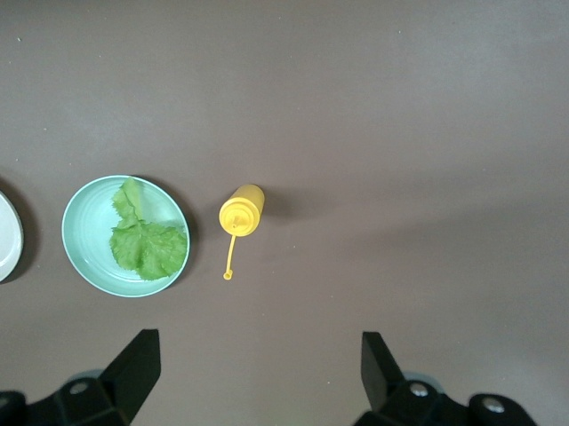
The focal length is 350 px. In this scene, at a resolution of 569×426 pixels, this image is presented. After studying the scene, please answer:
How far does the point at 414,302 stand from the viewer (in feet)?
1.915

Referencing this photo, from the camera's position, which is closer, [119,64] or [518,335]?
[119,64]

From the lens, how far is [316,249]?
564 mm

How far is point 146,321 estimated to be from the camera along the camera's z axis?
1.951ft

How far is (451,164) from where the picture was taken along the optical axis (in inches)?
20.91

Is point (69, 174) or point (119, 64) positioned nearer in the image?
point (119, 64)

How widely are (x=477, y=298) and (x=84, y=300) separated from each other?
67.3 centimetres

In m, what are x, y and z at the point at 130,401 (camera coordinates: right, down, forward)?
(-0.055, 0.066, 0.121)

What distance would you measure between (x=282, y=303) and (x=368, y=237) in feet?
0.599

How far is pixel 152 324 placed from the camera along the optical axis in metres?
0.596

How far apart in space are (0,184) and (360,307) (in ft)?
2.029

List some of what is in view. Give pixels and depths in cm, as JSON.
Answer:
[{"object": "lettuce leaf", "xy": [143, 244], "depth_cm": 54.6}, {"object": "yellow squeeze bottle", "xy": [242, 210], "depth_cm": 39.9}, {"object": "mint-green plate", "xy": [80, 257], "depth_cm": 55.3}]

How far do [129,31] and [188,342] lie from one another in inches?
19.89

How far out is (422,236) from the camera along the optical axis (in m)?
0.557

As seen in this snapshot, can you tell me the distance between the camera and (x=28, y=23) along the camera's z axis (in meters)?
0.490

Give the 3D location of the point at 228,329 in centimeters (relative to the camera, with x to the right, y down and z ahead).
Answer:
(-10.0, 20.1, 59.7)

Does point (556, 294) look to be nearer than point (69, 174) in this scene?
No

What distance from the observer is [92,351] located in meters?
0.608
